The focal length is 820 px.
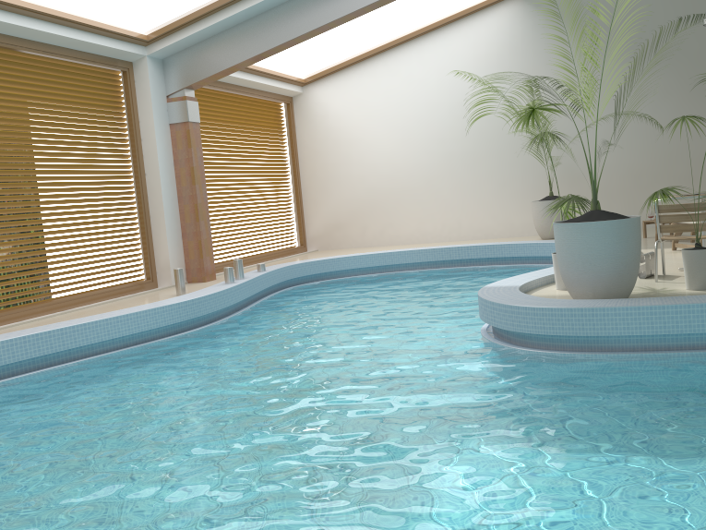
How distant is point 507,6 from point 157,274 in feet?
25.7

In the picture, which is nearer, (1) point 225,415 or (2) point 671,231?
(1) point 225,415

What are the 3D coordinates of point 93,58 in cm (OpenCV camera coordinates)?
(-317, -252, 1010)

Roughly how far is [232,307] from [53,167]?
2656 millimetres

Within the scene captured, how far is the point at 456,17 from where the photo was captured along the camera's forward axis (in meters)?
14.6

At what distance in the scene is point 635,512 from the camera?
298cm

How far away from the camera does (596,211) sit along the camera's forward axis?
6290mm

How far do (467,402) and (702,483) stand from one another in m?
1.70

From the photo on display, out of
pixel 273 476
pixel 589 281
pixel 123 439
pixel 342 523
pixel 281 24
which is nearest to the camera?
pixel 342 523

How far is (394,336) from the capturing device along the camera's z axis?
7151 mm

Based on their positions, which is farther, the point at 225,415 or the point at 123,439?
the point at 225,415

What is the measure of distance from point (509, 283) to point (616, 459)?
3888 mm

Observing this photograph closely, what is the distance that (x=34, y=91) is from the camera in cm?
944

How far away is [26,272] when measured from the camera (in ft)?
29.9

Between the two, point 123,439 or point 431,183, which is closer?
point 123,439

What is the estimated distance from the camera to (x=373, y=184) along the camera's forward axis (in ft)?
51.1

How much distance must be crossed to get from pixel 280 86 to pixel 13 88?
20.8 ft

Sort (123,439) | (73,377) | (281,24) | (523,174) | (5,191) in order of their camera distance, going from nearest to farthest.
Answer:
1. (123,439)
2. (73,377)
3. (5,191)
4. (281,24)
5. (523,174)

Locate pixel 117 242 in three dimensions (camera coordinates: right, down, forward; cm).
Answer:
(-308, -30, 1077)

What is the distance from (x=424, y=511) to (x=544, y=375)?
227cm

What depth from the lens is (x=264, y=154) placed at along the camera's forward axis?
15.3 m

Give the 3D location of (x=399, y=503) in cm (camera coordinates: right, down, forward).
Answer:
(19, 96, 329)

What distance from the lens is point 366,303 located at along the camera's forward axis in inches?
376
